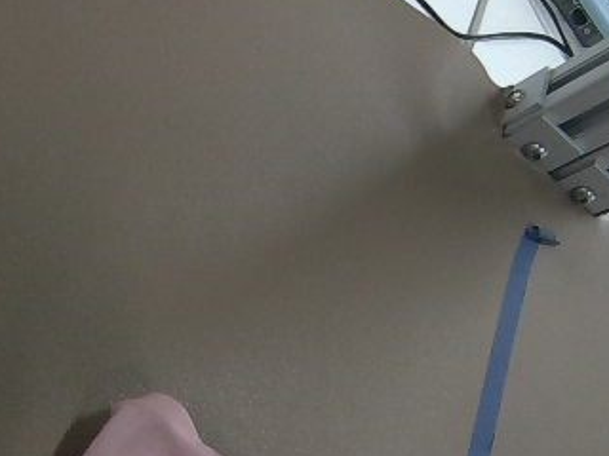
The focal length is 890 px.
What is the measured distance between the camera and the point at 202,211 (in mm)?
287

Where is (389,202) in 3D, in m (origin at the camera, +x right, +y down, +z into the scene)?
(0.032, -0.010, 0.341)

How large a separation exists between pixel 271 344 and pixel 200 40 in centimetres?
11.1

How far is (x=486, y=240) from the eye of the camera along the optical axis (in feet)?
1.206

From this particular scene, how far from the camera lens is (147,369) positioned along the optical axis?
0.836 feet

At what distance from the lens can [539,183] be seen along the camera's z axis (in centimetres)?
40.1

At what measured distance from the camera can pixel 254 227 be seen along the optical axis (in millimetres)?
297

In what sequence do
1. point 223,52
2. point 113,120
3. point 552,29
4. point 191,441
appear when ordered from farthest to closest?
point 552,29
point 223,52
point 113,120
point 191,441

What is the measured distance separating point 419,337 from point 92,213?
130mm

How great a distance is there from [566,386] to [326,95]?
0.501 ft

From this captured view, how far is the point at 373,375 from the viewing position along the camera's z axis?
1.004ft

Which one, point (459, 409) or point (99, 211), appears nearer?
point (99, 211)

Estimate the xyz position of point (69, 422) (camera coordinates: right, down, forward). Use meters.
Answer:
(-0.063, 0.052, 0.236)

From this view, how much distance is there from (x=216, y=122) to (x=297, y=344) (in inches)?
3.18

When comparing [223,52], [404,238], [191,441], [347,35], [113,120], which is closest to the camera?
[191,441]

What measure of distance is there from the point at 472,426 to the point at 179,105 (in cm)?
15.6

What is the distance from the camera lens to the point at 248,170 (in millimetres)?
305

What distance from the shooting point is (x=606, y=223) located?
0.422 metres

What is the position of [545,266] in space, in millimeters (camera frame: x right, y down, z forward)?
(103, 17, 386)

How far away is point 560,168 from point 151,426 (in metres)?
0.234

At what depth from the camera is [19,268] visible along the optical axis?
0.242 metres

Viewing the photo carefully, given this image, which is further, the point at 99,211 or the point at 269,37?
the point at 269,37

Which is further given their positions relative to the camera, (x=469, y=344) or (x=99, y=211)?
(x=469, y=344)
